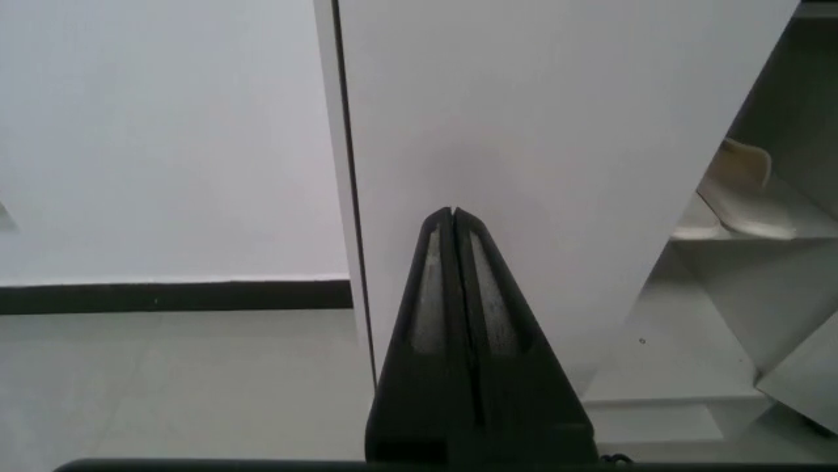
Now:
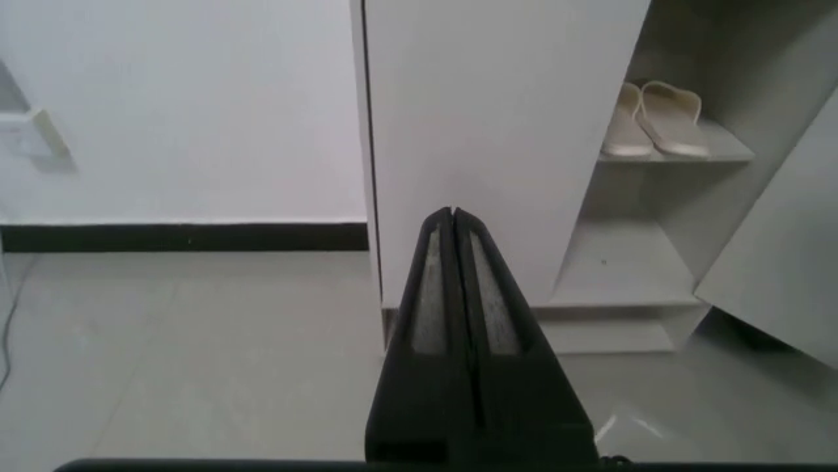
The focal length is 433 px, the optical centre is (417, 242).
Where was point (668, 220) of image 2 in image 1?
[718, 288]
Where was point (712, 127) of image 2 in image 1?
[782, 190]
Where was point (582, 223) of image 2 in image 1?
hidden
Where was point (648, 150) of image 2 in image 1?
[715, 231]
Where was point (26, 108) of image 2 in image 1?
out of view
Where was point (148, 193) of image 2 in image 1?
[104, 250]
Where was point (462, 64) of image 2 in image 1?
[478, 151]
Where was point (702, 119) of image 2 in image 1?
[770, 181]
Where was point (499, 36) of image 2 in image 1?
[533, 113]
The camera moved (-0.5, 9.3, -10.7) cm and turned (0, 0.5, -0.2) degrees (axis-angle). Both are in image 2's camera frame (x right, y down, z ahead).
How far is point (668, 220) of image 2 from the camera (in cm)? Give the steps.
In image 1: (718, 288)
Lens distortion: small
Without the rotation = (718, 288) rotated by (0, -0.5, 0.2) degrees = (712, 289)
Parallax in y = 289 − 220 = 69 px
Pixels from centre = 289 − 242 = 47 px
Depth = (focal length × move down − pixels from centre × move ahead) / parallax = (433 × 9.3 − 47 × (-10.7)) / 69 = (4026.9 − (-502.9)) / 69 = 4529.8 / 69 = 65.6 cm
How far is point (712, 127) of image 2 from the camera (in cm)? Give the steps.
In image 1: (782, 190)
Lens distortion: small
Without the rotation = (782, 190) rotated by (0, -0.5, 0.2) degrees = (776, 192)
Parallax in y = 192 − 127 = 65 px
Pixels from centre = 192 − 242 = -50 px
Depth = (focal length × move down − pixels from centre × move ahead) / parallax = (433 × 9.3 − (-50) × (-10.7)) / 65 = (4026.9 − 535) / 65 = 3491.9 / 65 = 53.7 cm
